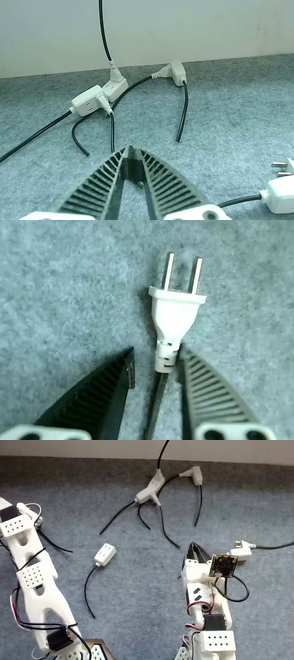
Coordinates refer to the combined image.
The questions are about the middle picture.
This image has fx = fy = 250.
The actual distance between the surface at x=91, y=228 and the surface at x=22, y=378 is close to 7.2 centimetres.
Measured point to point, the white two-prong plug at x=176, y=306 and the surface at x=15, y=280 are 6.6 centimetres apart.
When the surface at x=281, y=322 and the surface at x=15, y=280 are compared by camera distance, the farther is the surface at x=281, y=322.
The white two-prong plug at x=176, y=306 has a depth from the camera of 10.1 centimetres.
The surface at x=281, y=322 and the surface at x=39, y=334 sit about 11.3 centimetres from each other.
